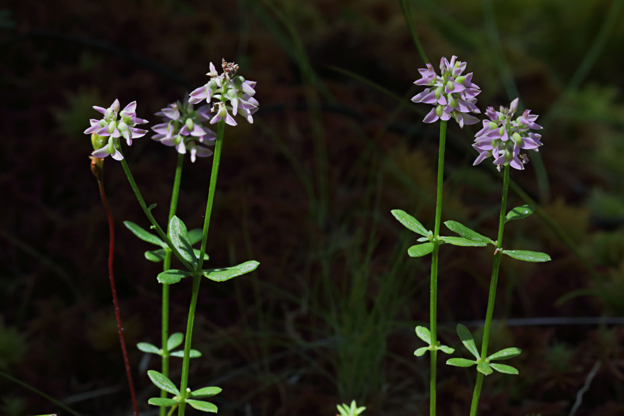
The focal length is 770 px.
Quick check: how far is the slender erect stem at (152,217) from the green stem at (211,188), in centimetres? Best guess: 1.3 cm.
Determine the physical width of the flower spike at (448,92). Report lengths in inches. Looks like 0.5 in.
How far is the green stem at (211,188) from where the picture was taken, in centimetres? The camera is 14.9 cm from the green stem at (211,188).
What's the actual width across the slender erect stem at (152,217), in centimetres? I'd say 0.1 cm.
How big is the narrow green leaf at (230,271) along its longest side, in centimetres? 1.1 cm, roughly.
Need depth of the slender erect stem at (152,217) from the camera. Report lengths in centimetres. Its depth is about 14.5 cm.
